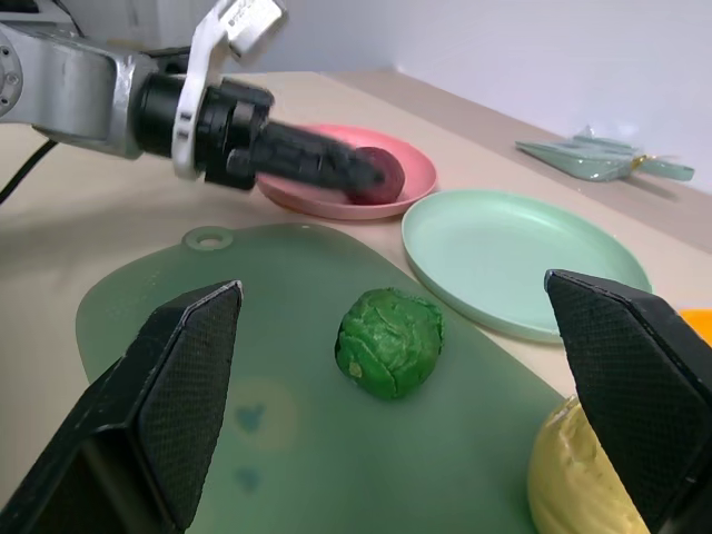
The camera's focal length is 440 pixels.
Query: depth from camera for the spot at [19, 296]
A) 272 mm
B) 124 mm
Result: A
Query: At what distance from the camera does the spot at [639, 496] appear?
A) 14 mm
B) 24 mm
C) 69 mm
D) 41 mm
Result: C
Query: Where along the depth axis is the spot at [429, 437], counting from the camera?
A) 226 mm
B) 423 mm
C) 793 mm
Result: A
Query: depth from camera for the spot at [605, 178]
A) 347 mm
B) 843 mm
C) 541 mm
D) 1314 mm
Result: C
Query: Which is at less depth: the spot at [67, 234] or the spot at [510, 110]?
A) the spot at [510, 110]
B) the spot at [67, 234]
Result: B
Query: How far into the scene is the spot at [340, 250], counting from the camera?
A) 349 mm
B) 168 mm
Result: A
